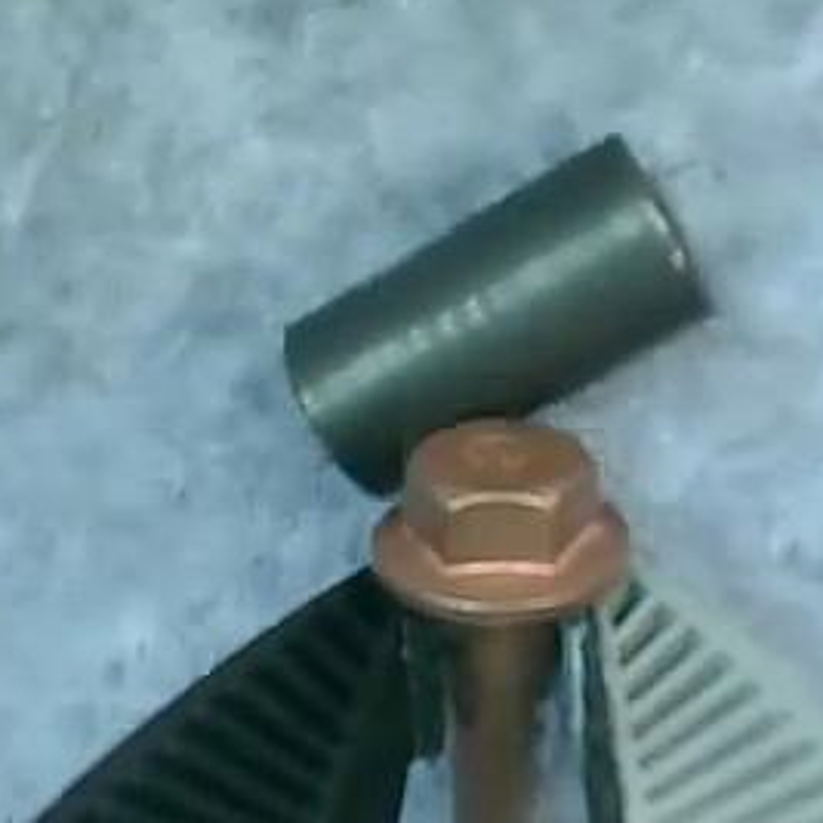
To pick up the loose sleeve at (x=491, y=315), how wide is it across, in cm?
1.7 cm

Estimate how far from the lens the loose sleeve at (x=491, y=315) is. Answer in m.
0.116 m

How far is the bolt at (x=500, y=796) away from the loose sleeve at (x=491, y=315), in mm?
41 mm

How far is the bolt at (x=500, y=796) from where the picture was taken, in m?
0.119 m

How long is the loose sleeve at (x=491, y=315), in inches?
1.4 in

